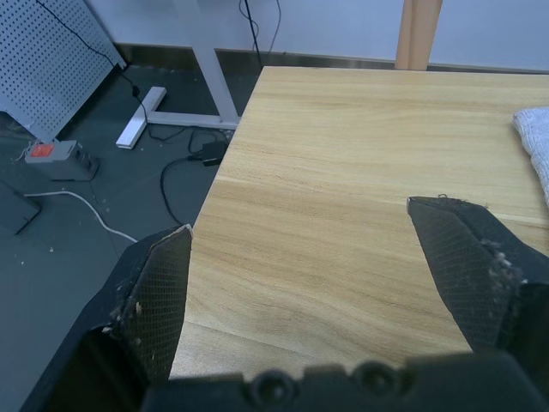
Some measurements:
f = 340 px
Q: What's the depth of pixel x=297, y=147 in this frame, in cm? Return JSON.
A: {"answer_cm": 23.2}
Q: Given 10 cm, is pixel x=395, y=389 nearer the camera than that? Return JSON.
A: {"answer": true}
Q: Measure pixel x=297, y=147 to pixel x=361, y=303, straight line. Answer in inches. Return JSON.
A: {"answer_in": 4.4}
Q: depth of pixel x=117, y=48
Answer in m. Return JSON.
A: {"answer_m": 1.502}
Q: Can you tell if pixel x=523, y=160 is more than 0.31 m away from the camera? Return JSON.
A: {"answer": false}
